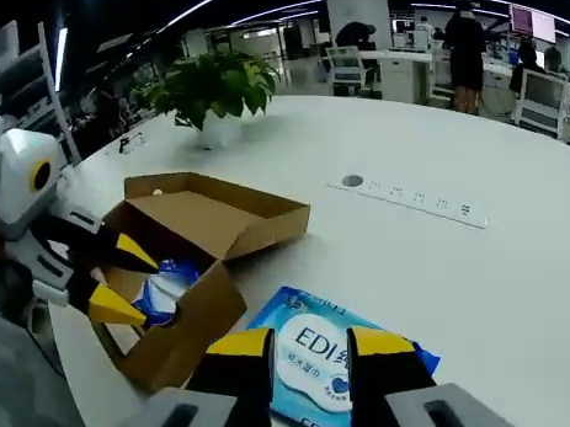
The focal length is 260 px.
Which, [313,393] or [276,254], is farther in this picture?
[276,254]

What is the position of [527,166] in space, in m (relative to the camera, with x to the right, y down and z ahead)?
(0.559, -0.113, 0.397)

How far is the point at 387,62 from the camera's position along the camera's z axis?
2422mm

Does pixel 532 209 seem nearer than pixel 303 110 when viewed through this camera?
Yes

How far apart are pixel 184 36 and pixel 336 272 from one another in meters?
6.927

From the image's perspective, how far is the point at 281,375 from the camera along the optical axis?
0.191m

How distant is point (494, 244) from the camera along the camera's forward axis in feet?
0.916

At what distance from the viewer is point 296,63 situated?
15.994ft

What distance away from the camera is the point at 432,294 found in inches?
9.99

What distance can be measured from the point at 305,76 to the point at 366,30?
153.6 cm

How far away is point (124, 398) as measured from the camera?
0.209 metres

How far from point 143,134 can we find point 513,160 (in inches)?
62.46

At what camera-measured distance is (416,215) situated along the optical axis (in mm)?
361

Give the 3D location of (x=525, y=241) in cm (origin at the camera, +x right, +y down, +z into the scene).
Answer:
(35.7, 4.2, 26.2)

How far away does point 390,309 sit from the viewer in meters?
0.255

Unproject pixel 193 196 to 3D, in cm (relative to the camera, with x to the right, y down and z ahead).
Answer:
(-18.0, -3.4, 48.9)

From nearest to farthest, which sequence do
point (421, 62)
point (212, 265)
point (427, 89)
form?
point (212, 265), point (421, 62), point (427, 89)

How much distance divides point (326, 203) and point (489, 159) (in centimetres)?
40.7

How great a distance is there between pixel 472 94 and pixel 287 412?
277.3 centimetres

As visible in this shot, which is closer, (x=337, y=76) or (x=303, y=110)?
(x=303, y=110)

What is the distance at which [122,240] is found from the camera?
206mm

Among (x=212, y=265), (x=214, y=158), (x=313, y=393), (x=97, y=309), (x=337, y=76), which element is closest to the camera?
(x=97, y=309)

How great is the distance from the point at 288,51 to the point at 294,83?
1312 mm
